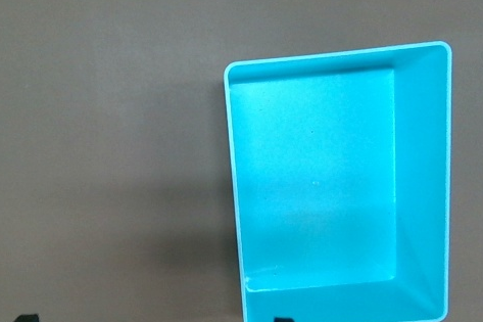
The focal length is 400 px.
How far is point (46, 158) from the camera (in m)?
0.54
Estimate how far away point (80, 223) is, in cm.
55.2
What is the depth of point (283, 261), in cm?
55.6
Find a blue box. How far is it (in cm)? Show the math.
Location: (421, 193)
Edge pixels: (234, 199), (449, 181)
Apparent size = √((449 − 234)² + (199 − 181)²) = 216 px
Actual size ≈ 25.1 cm
Distance from the camera = focal length × actual size / apparent size = 400 × 25.1 / 216 = 46.5 cm
